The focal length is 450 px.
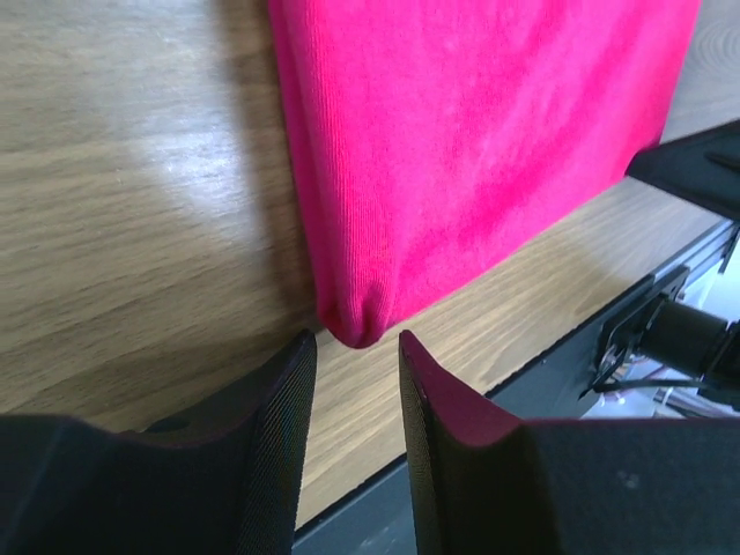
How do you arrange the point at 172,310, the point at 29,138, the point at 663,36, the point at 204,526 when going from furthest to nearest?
the point at 663,36 > the point at 172,310 > the point at 29,138 > the point at 204,526

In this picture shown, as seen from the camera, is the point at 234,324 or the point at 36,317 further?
the point at 234,324

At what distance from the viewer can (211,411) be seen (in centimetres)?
8.1

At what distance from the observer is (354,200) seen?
12.1 centimetres

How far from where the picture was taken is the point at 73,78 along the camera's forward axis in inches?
3.26

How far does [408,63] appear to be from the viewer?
0.400ft

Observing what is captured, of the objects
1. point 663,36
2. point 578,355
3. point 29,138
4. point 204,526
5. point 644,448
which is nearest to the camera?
point 644,448

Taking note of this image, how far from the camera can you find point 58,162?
0.086m

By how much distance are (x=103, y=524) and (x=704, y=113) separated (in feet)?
1.436

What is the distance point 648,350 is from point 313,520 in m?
0.372

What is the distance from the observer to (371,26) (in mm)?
110

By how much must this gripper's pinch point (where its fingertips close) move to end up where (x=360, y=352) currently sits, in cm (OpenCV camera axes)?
(0.1, 0.8, 2.4)

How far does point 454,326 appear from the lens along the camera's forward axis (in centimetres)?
21.4

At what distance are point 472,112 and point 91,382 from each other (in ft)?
0.436

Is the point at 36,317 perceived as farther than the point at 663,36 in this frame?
No

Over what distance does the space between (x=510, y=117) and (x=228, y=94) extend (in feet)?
0.330

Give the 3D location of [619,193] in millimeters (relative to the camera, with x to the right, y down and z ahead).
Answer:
(158, -57, 289)

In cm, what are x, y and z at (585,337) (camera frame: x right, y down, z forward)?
(16.8, 4.3, 35.6)

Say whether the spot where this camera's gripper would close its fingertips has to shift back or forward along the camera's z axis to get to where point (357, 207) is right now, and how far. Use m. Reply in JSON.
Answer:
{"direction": "back", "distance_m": 0.027}

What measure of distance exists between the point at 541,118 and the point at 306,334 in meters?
0.121

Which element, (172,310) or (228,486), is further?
(172,310)

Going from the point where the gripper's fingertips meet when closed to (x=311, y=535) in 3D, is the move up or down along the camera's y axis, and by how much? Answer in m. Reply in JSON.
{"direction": "down", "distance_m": 0.094}

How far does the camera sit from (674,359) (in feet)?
1.354

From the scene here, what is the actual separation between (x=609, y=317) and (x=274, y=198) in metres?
0.350

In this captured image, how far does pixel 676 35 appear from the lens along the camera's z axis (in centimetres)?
22.4

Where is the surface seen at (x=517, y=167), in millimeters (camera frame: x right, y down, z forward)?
(56, -45, 174)

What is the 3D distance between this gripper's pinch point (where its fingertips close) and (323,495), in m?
0.089
